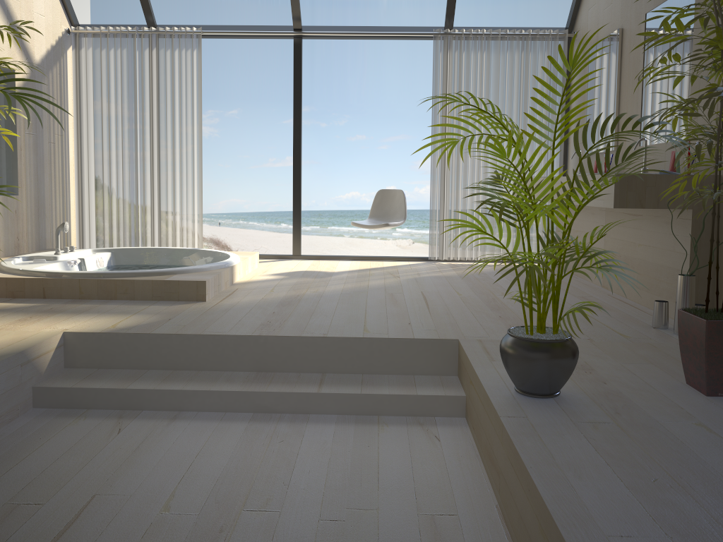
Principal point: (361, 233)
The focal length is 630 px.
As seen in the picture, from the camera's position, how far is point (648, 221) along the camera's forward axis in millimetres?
3691

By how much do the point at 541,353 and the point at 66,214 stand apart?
195 inches

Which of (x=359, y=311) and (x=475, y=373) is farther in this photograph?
(x=359, y=311)

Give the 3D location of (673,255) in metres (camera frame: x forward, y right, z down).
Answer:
(3.38, 1.68, 0.12)

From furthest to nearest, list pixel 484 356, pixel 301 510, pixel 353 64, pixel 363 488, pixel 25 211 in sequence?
pixel 353 64 → pixel 25 211 → pixel 484 356 → pixel 363 488 → pixel 301 510

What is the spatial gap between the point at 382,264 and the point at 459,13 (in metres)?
11.6

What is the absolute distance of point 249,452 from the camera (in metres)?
2.24

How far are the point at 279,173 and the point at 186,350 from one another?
43.3 feet

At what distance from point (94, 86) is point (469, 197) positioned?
3.56m

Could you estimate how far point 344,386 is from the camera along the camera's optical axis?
270 cm

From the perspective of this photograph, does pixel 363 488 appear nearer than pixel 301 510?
No

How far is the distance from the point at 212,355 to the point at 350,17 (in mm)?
14202

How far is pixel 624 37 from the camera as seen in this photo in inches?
175

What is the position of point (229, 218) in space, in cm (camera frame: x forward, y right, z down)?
(1565, -330, -38)

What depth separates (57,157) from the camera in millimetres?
5510

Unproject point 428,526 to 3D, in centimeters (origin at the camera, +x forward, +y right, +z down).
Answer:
(177, 19, 83)

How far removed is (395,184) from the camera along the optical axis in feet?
52.5

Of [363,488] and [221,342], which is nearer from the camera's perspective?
[363,488]

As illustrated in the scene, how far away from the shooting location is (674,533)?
1267mm

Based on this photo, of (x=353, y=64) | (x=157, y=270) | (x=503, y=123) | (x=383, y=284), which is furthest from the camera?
(x=353, y=64)

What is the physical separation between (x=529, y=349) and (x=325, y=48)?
48.4 ft

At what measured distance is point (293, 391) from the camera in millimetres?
2631

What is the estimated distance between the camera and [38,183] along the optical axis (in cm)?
521
